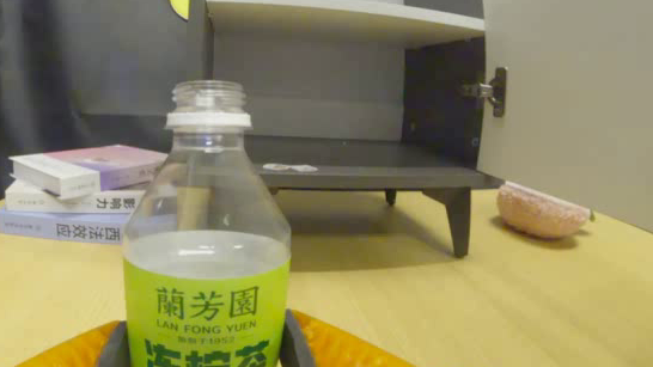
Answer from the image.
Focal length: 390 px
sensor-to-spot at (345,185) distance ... 42.1 centimeters.
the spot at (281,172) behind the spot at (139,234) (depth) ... 29.7 centimeters.
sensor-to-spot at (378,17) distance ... 40.0 centimeters.
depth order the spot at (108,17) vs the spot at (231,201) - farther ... The spot at (108,17).
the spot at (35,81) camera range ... 79.3 centimeters.
